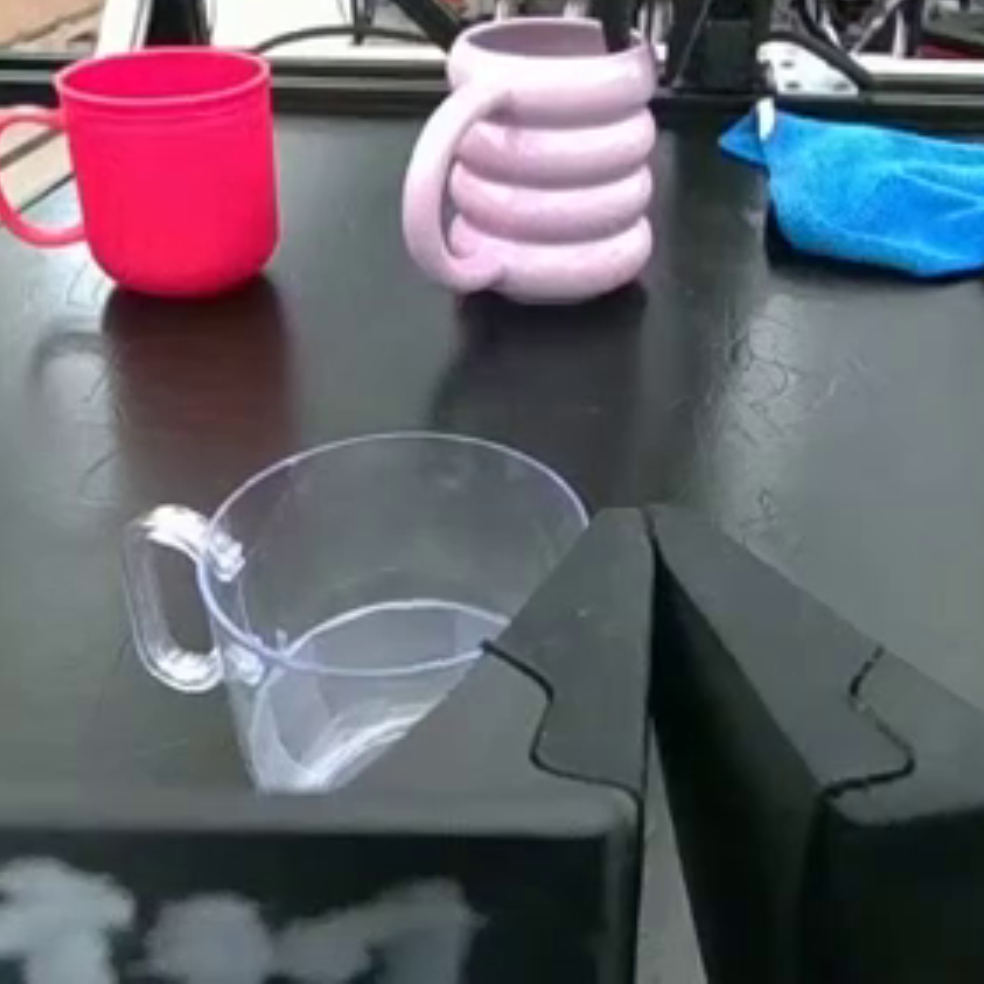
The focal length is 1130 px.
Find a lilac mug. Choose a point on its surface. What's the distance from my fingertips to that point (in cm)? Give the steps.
Where the fingertips would meet: at (640, 546), depth ≈ 10.9 cm
Lilac mug: at (537, 141), depth ≈ 44.2 cm
Forward = object depth - fingertip depth = 44.2 - 10.9 = 33.3 cm
Right of the fingertips ≈ -0.8 cm
Down from the fingertips ≈ -10.2 cm
Distance = √(forward² + right² + down²) = √(33.3² + (-0.8)² + (-10.2)²) = 34.8 cm
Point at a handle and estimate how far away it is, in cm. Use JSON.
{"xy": [47, 236], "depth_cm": 49.3}
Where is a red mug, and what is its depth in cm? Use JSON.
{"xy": [162, 113], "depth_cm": 44.3}
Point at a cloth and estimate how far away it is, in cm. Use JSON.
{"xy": [926, 208], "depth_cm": 53.4}
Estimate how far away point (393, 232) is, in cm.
55.9
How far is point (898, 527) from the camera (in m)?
0.34
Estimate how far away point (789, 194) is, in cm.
54.7
